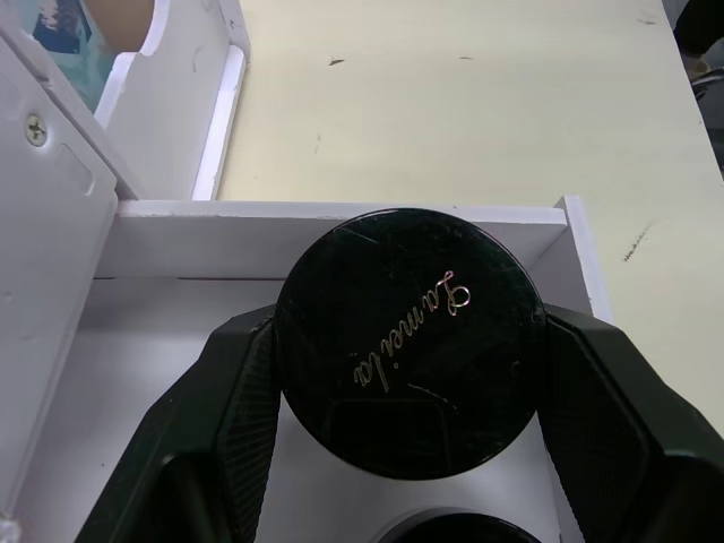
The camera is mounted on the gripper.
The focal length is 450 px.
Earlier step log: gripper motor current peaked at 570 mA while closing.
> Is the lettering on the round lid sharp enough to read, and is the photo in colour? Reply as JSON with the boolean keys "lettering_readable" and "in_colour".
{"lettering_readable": true, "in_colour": true}
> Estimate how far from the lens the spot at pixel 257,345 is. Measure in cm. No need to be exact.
About 7 centimeters.
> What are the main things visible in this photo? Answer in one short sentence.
A round black case held by dark gripper fingers, a white open box or drawer, and a pale scuffed tabletop.
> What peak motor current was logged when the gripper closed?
570 mA
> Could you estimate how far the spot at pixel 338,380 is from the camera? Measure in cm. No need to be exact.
About 8 centimeters.
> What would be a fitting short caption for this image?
Gripper holding a shiny black round case
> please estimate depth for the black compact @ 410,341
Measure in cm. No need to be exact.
About 8 centimeters.
